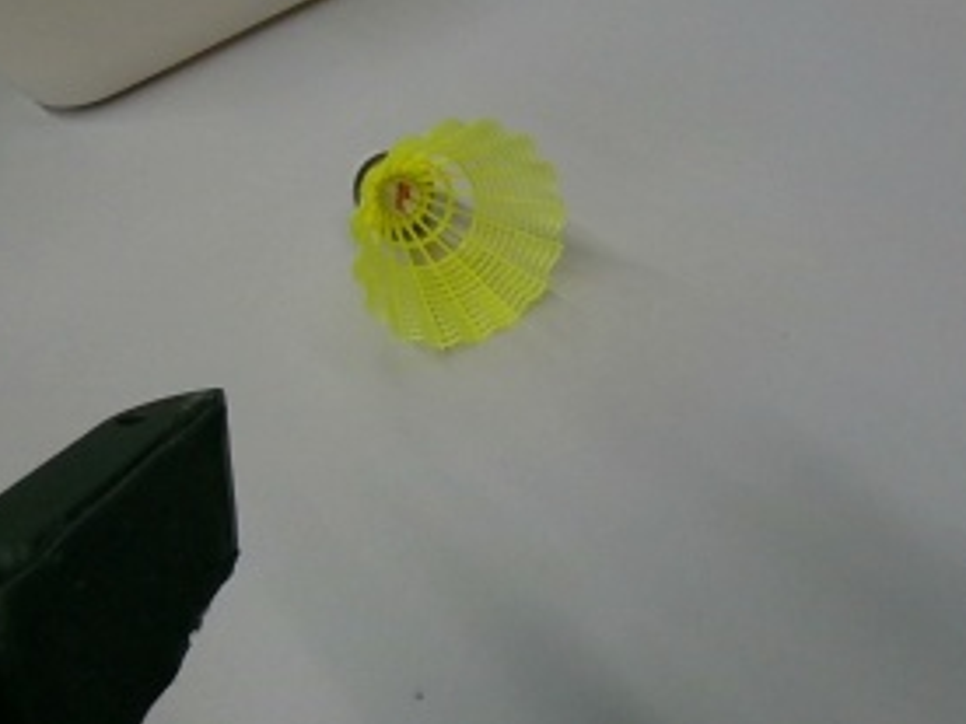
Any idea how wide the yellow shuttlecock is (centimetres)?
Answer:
6.1 centimetres
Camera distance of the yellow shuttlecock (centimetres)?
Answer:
24.7 centimetres
